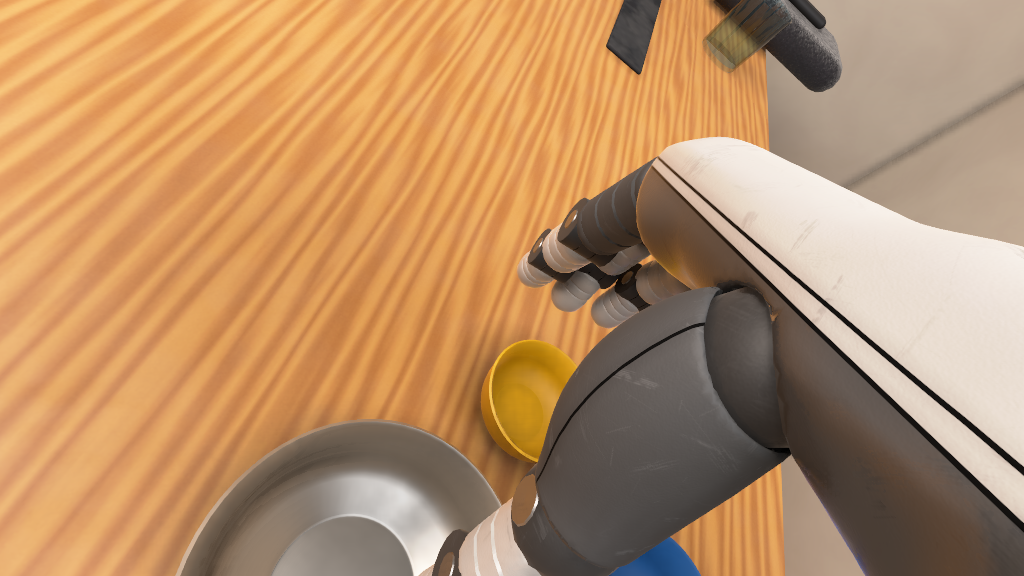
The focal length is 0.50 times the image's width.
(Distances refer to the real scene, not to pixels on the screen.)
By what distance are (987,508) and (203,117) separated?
1.448 feet

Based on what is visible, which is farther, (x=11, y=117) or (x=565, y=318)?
(x=565, y=318)

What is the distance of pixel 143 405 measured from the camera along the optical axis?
0.925ft

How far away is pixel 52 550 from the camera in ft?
0.79

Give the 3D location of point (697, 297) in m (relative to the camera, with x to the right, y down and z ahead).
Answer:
(0.037, 0.002, 0.106)

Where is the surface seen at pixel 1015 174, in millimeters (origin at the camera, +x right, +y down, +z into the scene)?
(1229, -277, 1286)

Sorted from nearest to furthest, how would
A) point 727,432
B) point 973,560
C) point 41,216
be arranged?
point 973,560 < point 727,432 < point 41,216

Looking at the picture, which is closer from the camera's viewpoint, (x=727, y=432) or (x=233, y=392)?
(x=727, y=432)

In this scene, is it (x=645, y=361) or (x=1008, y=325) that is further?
(x=645, y=361)

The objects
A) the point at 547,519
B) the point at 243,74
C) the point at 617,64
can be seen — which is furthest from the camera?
the point at 617,64

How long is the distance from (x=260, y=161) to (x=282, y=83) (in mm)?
84

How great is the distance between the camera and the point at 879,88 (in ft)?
4.98

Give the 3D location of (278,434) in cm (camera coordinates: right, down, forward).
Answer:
(-13.8, 8.6, 31.0)

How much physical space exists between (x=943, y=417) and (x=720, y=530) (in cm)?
46.2

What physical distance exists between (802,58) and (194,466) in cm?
130.0

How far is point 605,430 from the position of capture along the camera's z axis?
108mm

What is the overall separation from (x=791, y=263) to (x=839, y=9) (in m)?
1.72

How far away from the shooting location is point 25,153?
0.999ft

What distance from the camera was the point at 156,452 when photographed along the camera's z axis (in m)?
0.28

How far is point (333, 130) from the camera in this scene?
431mm

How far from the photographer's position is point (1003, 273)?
7.0 centimetres

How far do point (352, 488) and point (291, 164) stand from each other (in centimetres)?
23.9

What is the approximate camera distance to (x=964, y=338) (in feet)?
0.23
